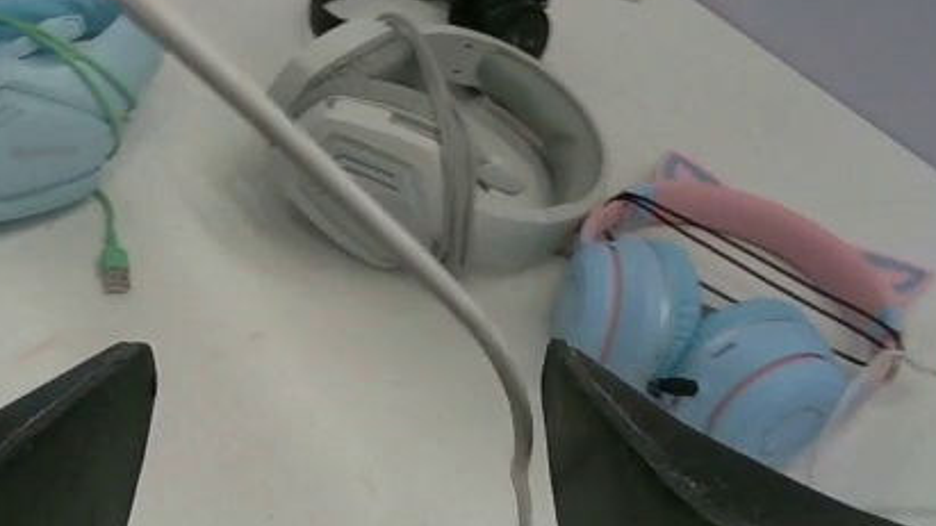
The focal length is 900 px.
Must the jaws be moved left so they line up with the grey headset @ (440, 144)? Return a boolean.
False
find the forward offset of the grey headset @ (440, 144) from the fingertips along the tool axis
Use m.
0.252 m
